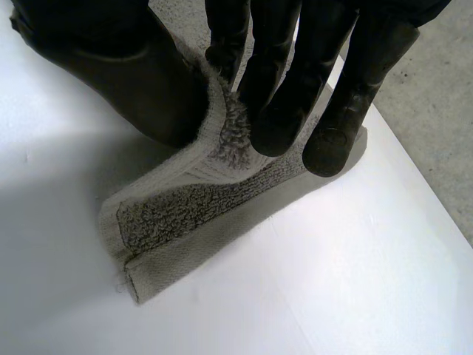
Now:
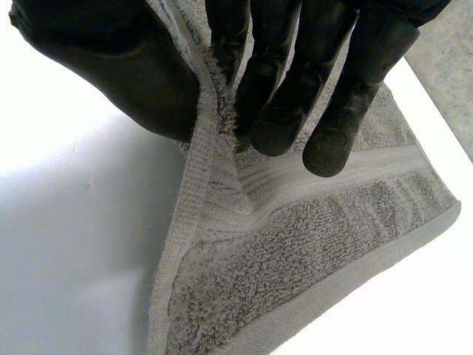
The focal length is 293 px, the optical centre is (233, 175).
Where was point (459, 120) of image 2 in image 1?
[385, 103]
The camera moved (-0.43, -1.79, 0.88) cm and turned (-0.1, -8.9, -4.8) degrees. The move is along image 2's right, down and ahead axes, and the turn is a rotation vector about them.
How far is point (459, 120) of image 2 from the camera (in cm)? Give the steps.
In image 1: (385, 103)
Lens distortion: small
With the camera's turn undone = (385, 103) rotated by (0.1, 8.9, 4.8) degrees = (455, 111)
Parallax in y = 111 - 120 = -9 px, too small to triangulate
Estimated depth ≈ 54.1 cm
